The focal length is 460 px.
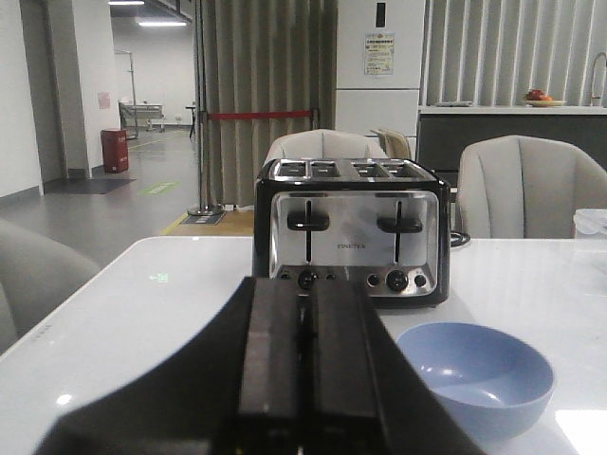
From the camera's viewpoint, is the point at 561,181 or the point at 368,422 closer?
the point at 368,422

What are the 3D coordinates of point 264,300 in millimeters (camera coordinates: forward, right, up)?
(104, -9, -21)

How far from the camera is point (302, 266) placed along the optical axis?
2.005 feet

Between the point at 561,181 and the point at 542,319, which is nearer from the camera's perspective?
the point at 542,319

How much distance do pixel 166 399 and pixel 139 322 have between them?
0.578 metres

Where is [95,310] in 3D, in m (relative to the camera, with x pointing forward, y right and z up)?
(0.633, -0.282, -0.141)

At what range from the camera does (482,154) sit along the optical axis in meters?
1.401

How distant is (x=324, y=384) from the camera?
0.077 m

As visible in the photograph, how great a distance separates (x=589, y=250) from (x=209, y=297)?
70.3 cm

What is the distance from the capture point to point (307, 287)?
0.606 metres

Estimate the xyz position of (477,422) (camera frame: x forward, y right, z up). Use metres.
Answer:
(0.357, 0.132, -0.164)

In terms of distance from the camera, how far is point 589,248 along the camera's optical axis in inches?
34.61

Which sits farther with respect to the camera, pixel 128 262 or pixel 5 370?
pixel 128 262

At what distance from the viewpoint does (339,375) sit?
79mm

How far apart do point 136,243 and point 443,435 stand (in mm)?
922

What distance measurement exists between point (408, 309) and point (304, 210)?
19.9cm

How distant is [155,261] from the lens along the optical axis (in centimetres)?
82.2

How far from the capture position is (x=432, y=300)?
2.019 ft

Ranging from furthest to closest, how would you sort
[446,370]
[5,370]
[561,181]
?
[561,181], [5,370], [446,370]

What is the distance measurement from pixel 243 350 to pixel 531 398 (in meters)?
0.402

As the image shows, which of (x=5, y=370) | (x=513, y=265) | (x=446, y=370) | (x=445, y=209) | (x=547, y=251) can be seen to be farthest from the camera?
(x=547, y=251)

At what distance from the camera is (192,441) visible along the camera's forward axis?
61mm

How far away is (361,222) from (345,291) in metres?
0.494
